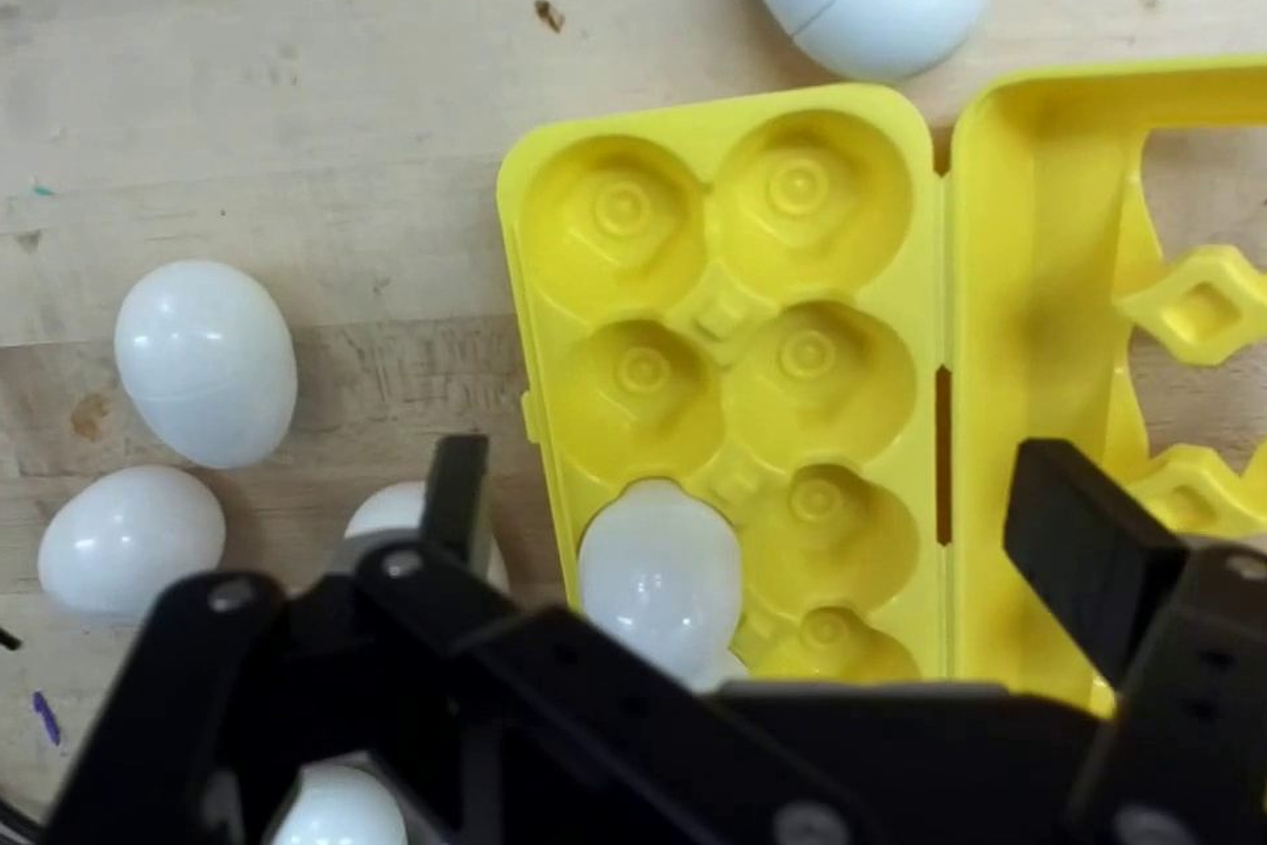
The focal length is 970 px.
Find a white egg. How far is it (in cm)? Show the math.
Position in the image: (205, 355)
Endpoints: (188, 261), (224, 467)
Size in the image = √((224 − 188)² + (467 − 261)²) = 209 px
Real size ≈ 5.9 cm
Depth = focal length × real size / size in the image = 970 × 5.9 / 209 = 27.4 cm
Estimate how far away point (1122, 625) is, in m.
0.13
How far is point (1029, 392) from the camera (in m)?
0.27
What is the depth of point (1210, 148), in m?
0.24
